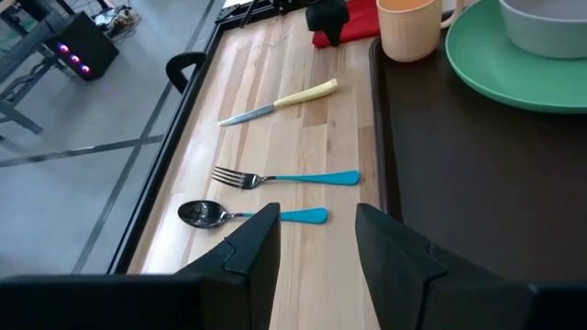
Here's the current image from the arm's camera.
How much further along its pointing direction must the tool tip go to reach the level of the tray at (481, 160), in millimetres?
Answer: Roughly 210 mm
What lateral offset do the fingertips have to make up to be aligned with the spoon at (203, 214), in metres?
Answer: 0.132 m to the left
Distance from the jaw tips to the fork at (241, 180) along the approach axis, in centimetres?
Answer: Roughly 29.3 cm
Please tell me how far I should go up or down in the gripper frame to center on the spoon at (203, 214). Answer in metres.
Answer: 0.134 m down
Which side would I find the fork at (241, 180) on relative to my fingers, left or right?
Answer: Left
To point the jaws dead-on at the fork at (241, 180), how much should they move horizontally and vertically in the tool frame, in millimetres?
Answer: 88 mm to the left, then 104 mm down
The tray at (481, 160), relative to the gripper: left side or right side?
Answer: Right
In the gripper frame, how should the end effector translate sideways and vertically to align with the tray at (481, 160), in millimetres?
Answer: 193 mm to the right, then 47 mm down
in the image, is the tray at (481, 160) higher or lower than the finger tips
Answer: Higher
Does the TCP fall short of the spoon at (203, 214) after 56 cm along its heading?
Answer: No
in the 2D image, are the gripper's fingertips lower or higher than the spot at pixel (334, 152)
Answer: Lower
